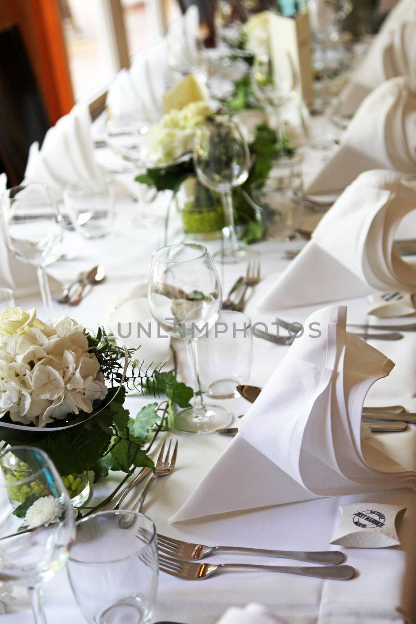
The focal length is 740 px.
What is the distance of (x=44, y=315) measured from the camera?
1.48 metres

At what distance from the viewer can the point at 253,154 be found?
1784 millimetres

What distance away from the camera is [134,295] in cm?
134

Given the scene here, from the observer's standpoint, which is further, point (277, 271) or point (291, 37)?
point (291, 37)

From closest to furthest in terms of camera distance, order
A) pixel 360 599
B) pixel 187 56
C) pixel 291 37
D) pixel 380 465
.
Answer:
pixel 360 599 → pixel 380 465 → pixel 291 37 → pixel 187 56

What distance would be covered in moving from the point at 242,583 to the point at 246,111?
71.7 inches

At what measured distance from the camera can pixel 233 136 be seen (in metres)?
1.53

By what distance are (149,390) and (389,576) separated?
487mm

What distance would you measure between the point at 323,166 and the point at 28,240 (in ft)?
3.01

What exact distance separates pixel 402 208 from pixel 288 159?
2.05 ft

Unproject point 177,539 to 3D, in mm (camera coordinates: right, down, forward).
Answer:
(-37, 274, 884)

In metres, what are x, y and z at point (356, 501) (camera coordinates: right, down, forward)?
(0.18, 0.24, 0.91)

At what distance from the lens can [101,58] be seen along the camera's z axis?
631 cm

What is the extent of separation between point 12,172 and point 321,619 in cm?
218

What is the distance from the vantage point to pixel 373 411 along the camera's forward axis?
1.08 metres

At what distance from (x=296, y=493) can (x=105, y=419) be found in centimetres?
26

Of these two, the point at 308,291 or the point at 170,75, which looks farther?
the point at 170,75

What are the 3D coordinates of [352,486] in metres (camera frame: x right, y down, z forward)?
(0.18, 0.22, 0.91)

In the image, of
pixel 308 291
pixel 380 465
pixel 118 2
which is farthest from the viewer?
pixel 118 2

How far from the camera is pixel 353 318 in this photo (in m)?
1.36

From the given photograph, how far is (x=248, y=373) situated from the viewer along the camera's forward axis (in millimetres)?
1183

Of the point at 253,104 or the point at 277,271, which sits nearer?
the point at 277,271

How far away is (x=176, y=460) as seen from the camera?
104cm
